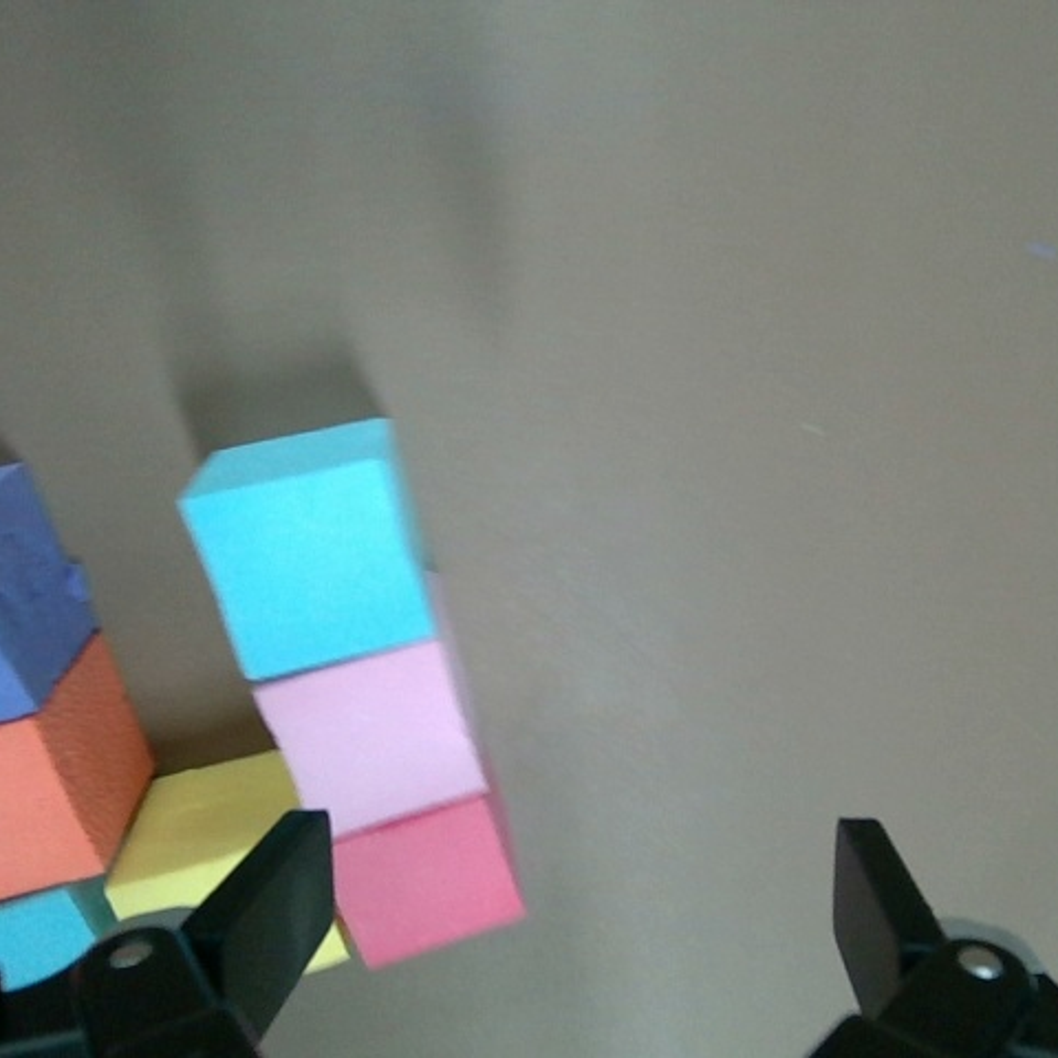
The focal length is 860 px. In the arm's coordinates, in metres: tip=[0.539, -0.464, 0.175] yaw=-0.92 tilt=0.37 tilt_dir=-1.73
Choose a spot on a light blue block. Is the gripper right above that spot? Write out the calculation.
Light blue block: pixel (303, 523)
Going straight down, the gripper lands at: (488, 544)
Gap right in the picture ≈ -0.057 m
Gap up in the picture ≈ 0.036 m
Picture right, in the arm's axes = (cos(yaw), sin(yaw)) = (cos(-0.92), sin(-0.92)) = (0.606, -0.796)
Picture up, in the arm's axes = (-sin(yaw), cos(yaw)) = (0.796, 0.606)
Move = gap right × picture right + gap up × picture up = -0.057 × (0.606, -0.796) + 0.036 × (0.796, 0.606) = (-0.006, 0.067) m
New position = tip + move = (0.539, -0.464) + (-0.006, 0.067) = (0.533, -0.397) m
Length of the move = √((-0.006)² + 0.067²) = 0.067 m
Lined up (within 0.02 m)? 0.067 ≥ 0.02, so no
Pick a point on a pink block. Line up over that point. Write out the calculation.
Pink block: pixel (371, 732)
Going straight down, the gripper lands at: (488, 544)
Gap right in the picture ≈ -0.047 m
Gap up in the picture ≈ -0.037 m
Picture right, in the arm's axes = (cos(yaw), sin(yaw)) = (cos(-0.92), sin(-0.92)) = (0.606, -0.796)
Picture up, in the arm's axes = (-sin(yaw), cos(yaw)) = (0.796, 0.606)
Move = gap right × picture right + gap up × picture up = -0.047 × (0.606, -0.796) + (-0.037) × (0.796, 0.606) = (-0.058, 0.015) m
New position = tip + move = (0.539, -0.464) + (-0.058, 0.015) = (0.481, -0.449) m
Length of the move = √((-0.058)² + 0.015²) = 0.060 m
Lined up to begin with (within 0.02 m)? 0.060 ≥ 0.02, so no
